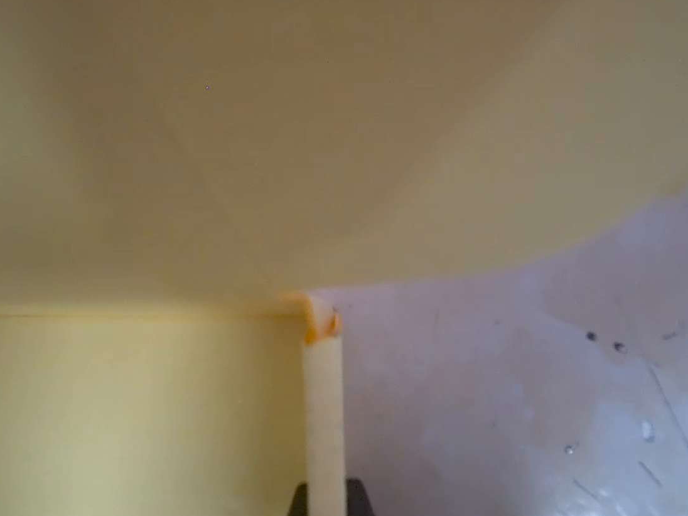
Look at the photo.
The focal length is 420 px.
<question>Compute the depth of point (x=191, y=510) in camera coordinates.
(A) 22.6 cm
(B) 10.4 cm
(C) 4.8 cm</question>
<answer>B</answer>
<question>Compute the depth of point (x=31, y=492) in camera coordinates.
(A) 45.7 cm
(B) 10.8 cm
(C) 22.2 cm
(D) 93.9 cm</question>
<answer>B</answer>
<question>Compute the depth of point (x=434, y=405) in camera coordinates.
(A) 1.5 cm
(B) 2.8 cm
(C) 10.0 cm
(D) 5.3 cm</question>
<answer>C</answer>
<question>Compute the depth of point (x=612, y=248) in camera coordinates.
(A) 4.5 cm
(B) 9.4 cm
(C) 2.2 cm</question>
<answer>B</answer>
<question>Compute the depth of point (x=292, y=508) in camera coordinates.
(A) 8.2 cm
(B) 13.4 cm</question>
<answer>A</answer>
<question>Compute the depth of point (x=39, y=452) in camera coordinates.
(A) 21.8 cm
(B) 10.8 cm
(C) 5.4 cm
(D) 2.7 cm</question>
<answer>B</answer>
